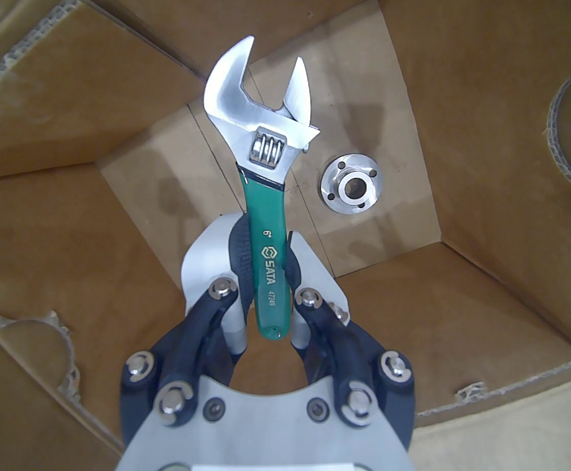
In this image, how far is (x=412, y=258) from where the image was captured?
25.4 cm

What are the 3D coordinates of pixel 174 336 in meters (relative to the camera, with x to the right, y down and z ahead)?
(-0.035, 0.032, 0.074)

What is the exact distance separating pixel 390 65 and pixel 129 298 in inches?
12.16

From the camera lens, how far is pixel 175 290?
276mm

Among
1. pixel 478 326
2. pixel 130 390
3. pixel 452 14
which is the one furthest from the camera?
pixel 478 326

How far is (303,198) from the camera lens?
24.8 centimetres

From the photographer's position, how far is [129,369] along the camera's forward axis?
6.6 cm

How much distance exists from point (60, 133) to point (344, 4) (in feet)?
0.739

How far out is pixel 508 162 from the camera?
14.0 cm

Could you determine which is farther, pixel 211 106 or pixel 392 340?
pixel 392 340

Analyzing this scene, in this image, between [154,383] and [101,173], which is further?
[101,173]

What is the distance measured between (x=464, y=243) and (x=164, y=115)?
0.963 ft

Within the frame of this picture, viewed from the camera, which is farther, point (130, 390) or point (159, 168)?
point (159, 168)

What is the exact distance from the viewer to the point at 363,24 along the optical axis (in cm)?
19.4

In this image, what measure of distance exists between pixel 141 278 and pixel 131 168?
0.375 feet

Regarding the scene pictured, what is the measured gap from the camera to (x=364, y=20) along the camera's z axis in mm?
193

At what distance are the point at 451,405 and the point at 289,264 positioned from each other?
122mm

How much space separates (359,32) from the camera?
0.645 ft

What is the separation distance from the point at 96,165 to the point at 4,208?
4.29 inches

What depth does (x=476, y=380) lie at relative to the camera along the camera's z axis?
139mm

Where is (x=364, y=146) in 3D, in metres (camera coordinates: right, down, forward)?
(0.073, -0.082, 0.229)

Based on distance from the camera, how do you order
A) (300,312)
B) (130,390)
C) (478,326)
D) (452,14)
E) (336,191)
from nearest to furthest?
1. (130,390)
2. (300,312)
3. (452,14)
4. (478,326)
5. (336,191)

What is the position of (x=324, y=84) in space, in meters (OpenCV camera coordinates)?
(0.034, -0.131, 0.211)
